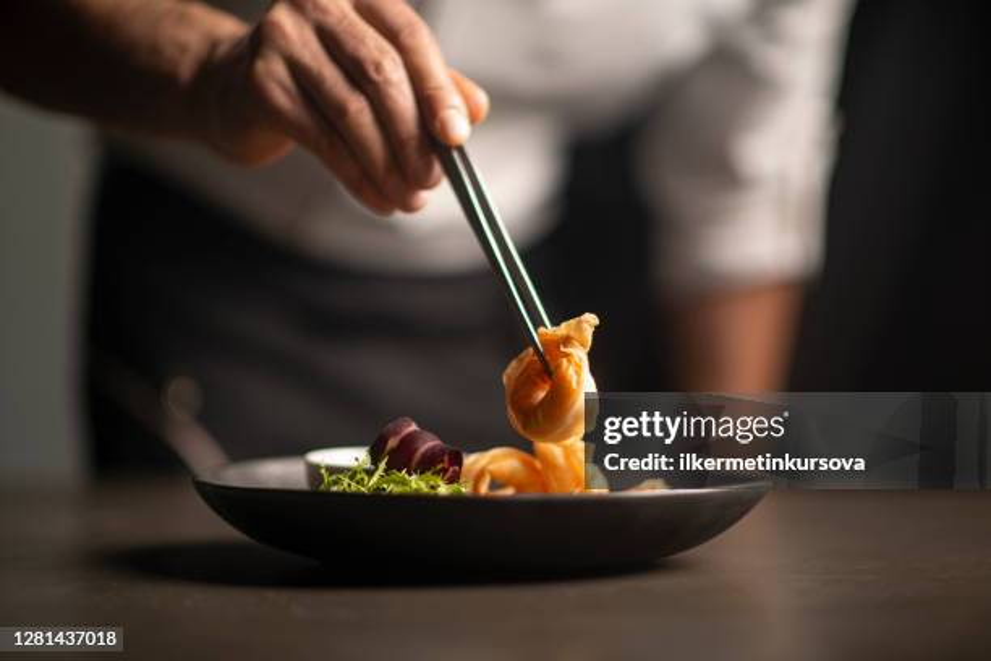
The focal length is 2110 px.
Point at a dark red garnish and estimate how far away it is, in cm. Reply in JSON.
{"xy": [415, 451], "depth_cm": 97.4}
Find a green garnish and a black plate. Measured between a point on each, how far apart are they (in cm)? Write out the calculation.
Green garnish: at (387, 481), depth ≈ 95.4 cm
Black plate: at (472, 520), depth ≈ 85.8 cm
Offset across the image ≈ 4.0 cm
Depth offset = 95.4 − 85.8 = 9.6 cm
Distance = √(offset across the image² + depth offset²) = √(4.0² + 9.6²) = 10.4 cm
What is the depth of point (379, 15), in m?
1.160
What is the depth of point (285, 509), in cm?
88.2
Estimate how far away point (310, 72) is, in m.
1.182
